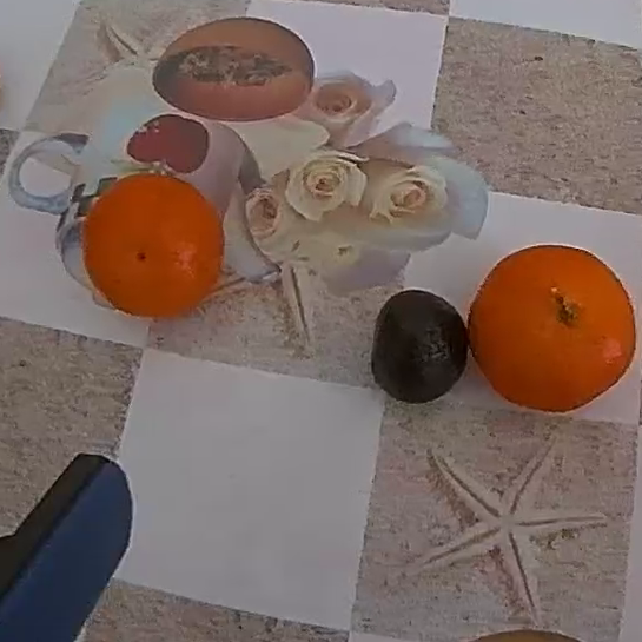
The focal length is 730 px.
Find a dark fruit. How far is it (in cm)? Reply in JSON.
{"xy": [421, 342], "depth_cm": 16.6}
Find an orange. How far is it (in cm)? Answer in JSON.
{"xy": [551, 321], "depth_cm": 15.8}
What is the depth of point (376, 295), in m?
0.192
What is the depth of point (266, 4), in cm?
23.1
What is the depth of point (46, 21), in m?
0.227
